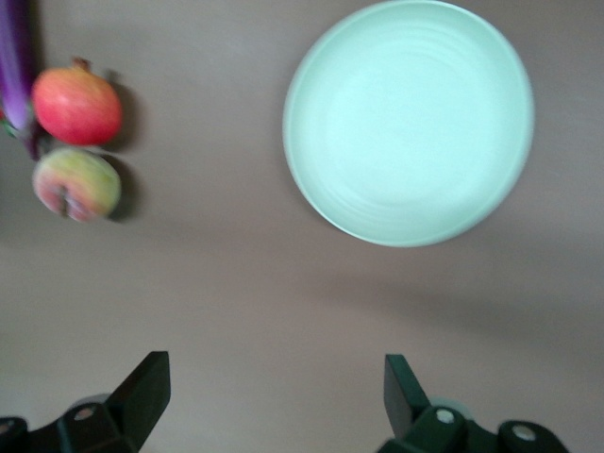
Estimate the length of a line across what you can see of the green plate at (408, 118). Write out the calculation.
Real size: about 23.3 cm
Edges: (282, 123), (533, 123)
Size in the image = 533 - 282 = 251 px
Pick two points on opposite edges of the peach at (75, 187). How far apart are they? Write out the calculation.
Real size: about 7.2 cm
Edges: (66, 214), (88, 153)
Size in the image = sqrt((88 - 66)^2 + (214 - 153)^2) = 65 px
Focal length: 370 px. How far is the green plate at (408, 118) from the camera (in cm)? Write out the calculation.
Distance = focal length * real size / size in the image = 370 * 23.3 / 251 = 34.3 cm
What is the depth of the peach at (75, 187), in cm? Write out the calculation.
Distance = focal length * real size / size in the image = 370 * 7.2 / 65 = 41.0 cm
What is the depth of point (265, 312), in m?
0.450
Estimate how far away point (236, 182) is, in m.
0.416
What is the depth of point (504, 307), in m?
0.396
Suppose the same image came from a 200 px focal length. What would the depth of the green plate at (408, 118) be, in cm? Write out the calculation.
Distance = focal length * real size / size in the image = 200 * 23.3 / 251 = 18.6 cm
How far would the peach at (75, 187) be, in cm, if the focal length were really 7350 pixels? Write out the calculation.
Distance = focal length * real size / size in the image = 7350 * 7.2 / 65 = 814.2 cm
